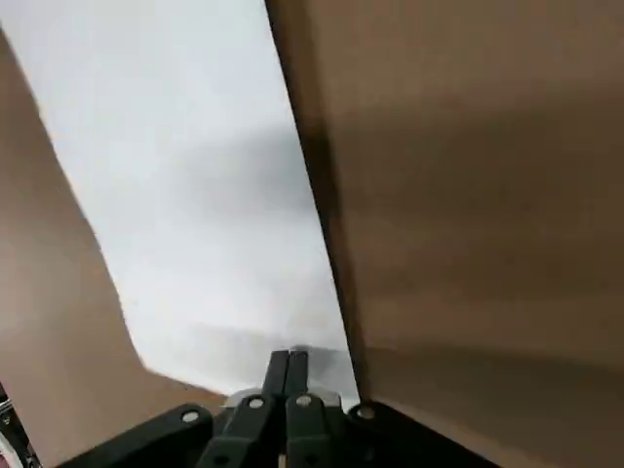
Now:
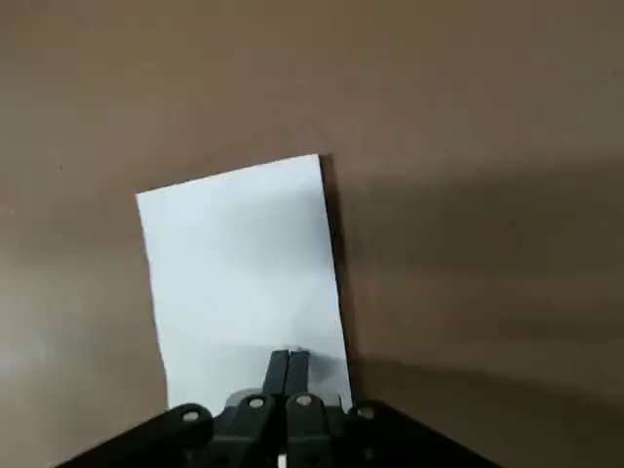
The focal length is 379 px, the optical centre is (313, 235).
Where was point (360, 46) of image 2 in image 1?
out of view
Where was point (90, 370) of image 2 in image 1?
[63, 251]
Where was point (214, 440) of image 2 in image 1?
on the gripper
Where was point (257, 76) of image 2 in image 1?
out of view
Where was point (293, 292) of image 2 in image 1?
[243, 39]
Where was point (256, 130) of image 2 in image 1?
out of view
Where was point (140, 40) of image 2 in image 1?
out of view
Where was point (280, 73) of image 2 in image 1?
out of view
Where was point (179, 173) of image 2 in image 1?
out of view
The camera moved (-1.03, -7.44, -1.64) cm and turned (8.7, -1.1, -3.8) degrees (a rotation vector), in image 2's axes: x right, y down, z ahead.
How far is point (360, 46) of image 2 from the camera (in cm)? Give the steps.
Same point in image 1: out of view, so can't triangulate
Estimated depth ≈ 12.6 cm
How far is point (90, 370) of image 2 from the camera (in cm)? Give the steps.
Same point in image 1: (63, 251)
Lens distortion: small
Without the rotation = (63, 251) rotated by (-8.7, 1.1, 3.8) degrees = (67, 292)
Disparity in y = 292 - 370 = -78 px
Pixels from centre = 292 - 235 = 57 px
Depth = (focal length · move down - pixels from centre · move ahead) / disparity = (379 · (-7.44) - 57 · (-1.64)) / (-78) = (-2819.76 - (-93.48)) / (-78) = -2726.28 / (-78) = 35.0 cm
